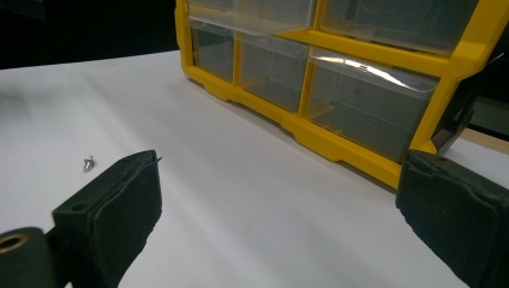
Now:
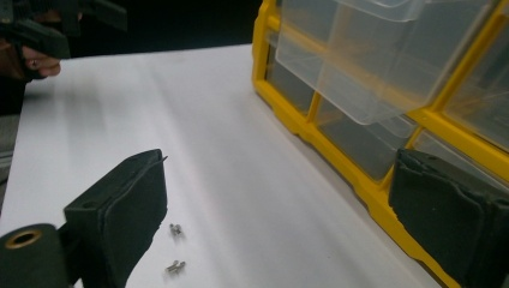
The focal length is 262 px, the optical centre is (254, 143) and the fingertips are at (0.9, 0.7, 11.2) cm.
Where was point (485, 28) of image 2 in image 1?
out of view
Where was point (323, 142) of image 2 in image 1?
[249, 97]
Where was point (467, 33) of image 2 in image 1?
out of view
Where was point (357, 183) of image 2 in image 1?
[281, 119]
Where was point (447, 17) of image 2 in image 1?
out of view
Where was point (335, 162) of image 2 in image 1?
[262, 110]
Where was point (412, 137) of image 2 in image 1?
[308, 56]
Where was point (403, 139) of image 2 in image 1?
[303, 60]
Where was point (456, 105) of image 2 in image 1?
[328, 18]
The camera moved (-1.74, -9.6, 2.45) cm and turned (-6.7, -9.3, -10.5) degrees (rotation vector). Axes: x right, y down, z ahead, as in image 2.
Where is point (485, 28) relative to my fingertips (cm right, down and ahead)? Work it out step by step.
In image 1: out of view, so can't triangulate
Depth by eye ≈ 16.2 cm
Right of the camera = (x − centre x) × depth ÷ focal length = (485 − 254) × 16.2 ÷ 262 = 14.3 cm
Down from the camera = (y − centre y) × depth ÷ focal length = (28 − 143) × 16.2 ÷ 262 = -7.1 cm
From the fingertips = (right, down, depth) − fingertips = (14.3, -7.1, 16.2) − (0.9, 0.7, 11.2) = (13.4, -7.8, 5.0) cm
If I closed now, would that point be between the fingertips? no
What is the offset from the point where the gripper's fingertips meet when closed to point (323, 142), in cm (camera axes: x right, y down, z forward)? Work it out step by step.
In image 1: (249, 97)
Lens distortion: small
Corrected for the turn = (249, 97) rotated by (6.7, 9.3, 10.5) degrees = (304, 68)
Shift in y = 68 − 142 = -74 px
Pixels from centre = 68 − 143 = -75 px
Depth = (focal length × move down − pixels from centre × move ahead) ÷ shift = (262 × (-9.6) − (-75) × 2.45) ÷ (-74) = (-2515.2 − (-183.75)) ÷ (-74) = -2331.45 ÷ (-74) = 31.5 cm
Right of the camera = (x − centre x) × depth ÷ focal length = (323 − 254) × 31.5 ÷ 262 = 8.3 cm
Down from the camera = (y − centre y) × depth ÷ focal length = (142 − 143) × 31.5 ÷ 262 = -0.1 cm
From the fingertips = (right, down, depth) − fingertips = (8.3, -0.1, 31.5) − (0.9, 0.7, 11.2) = (7.4, -0.8, 20.3) cm
If I closed now, would that point be between the fingertips? no
